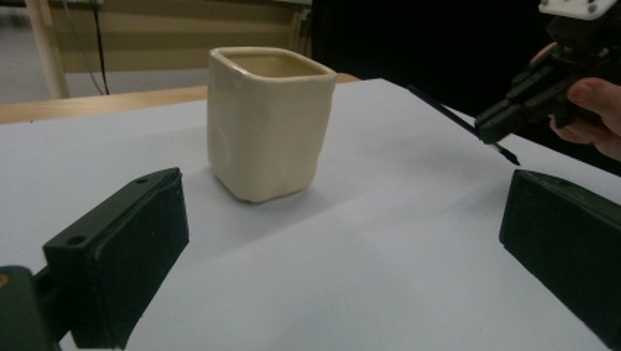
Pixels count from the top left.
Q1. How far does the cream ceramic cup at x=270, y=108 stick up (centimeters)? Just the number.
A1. 11.1

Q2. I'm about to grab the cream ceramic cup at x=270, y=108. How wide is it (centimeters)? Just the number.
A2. 9.9

